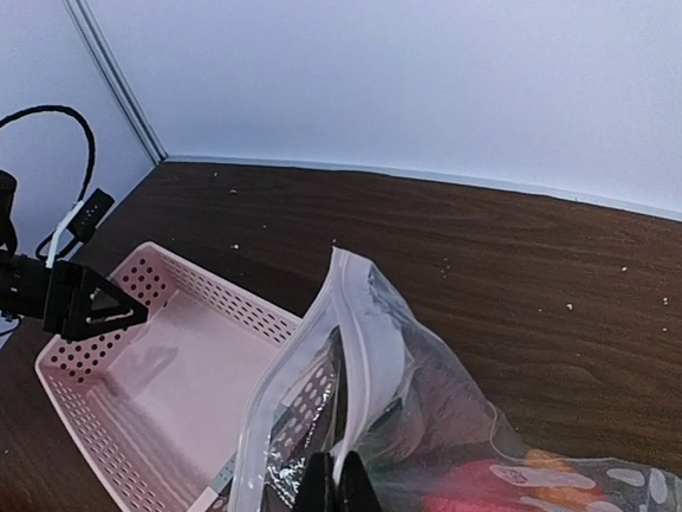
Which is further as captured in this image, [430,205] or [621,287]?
[430,205]

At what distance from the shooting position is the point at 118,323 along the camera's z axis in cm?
33.1

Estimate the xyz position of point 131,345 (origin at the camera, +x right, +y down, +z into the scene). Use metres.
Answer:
(-0.258, 0.111, 0.442)

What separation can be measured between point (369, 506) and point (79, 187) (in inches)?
32.44

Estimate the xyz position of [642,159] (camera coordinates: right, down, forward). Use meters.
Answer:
(0.363, -0.116, 0.379)

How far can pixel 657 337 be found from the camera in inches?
11.70

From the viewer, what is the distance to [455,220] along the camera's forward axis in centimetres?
46.4

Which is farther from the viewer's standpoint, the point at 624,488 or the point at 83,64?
the point at 83,64

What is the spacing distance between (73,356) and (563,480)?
0.506 m

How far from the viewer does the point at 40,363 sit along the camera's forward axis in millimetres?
350

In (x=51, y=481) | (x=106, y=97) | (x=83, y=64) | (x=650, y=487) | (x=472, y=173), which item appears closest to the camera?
(x=650, y=487)

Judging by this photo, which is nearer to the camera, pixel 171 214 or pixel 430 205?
pixel 430 205

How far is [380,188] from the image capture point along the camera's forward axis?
0.539 meters

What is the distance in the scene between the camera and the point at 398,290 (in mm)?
417

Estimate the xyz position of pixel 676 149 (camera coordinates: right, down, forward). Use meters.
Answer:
(0.395, -0.124, 0.345)

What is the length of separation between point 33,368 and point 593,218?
0.793m

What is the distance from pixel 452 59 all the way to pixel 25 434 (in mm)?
723

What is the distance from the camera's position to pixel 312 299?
1.420ft

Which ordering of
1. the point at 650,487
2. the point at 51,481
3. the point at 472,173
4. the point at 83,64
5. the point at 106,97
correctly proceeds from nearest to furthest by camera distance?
1. the point at 650,487
2. the point at 51,481
3. the point at 472,173
4. the point at 83,64
5. the point at 106,97

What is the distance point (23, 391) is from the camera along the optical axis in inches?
17.05

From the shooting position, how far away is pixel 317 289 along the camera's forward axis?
44.3 centimetres

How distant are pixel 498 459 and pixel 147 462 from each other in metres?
0.325

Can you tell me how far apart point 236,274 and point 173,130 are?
43.6 cm
